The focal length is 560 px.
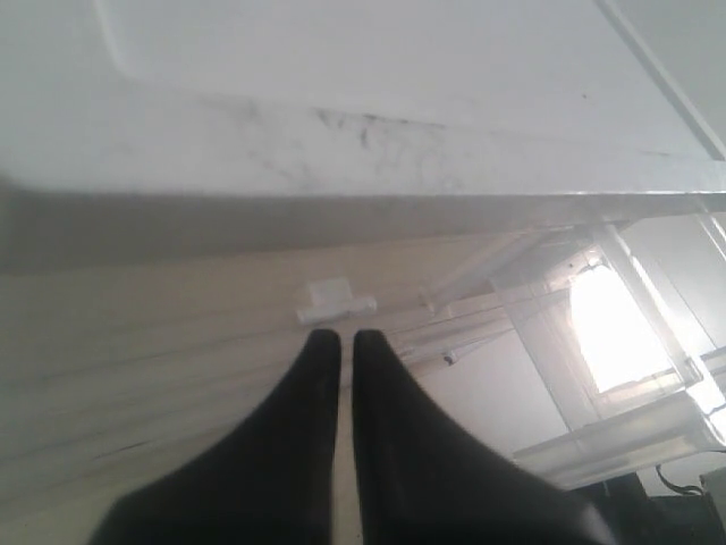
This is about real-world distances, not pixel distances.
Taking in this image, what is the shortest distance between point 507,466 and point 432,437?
0.011m

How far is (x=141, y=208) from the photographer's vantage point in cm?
6.4

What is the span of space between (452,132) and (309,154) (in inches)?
1.73

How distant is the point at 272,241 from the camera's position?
8.5cm

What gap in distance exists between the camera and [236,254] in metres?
0.083

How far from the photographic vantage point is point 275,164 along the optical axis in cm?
7.9

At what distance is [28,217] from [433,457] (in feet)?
0.174

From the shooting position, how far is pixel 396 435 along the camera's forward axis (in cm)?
7.6

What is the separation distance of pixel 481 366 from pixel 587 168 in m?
0.341

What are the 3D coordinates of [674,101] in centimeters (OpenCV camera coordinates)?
(16.8, -7.8, 30.3)

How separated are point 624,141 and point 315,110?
0.574ft

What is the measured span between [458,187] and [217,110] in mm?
50

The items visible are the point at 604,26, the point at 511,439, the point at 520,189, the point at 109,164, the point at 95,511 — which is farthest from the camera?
the point at 511,439

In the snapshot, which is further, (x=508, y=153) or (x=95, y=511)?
(x=95, y=511)

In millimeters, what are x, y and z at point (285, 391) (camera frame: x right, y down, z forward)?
(-12, 23, 89)

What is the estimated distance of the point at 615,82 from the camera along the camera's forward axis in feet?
0.871

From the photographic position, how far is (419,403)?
3.40 inches

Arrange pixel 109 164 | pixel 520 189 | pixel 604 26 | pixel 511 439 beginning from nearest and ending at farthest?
pixel 109 164 → pixel 520 189 → pixel 604 26 → pixel 511 439

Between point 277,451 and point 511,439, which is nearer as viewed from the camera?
point 277,451

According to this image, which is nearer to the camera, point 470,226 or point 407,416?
point 407,416

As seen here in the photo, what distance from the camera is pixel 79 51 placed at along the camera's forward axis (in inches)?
2.66

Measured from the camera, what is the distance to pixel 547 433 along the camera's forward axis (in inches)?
18.46

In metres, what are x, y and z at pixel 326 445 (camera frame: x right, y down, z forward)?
(-0.004, 0.025, 0.072)
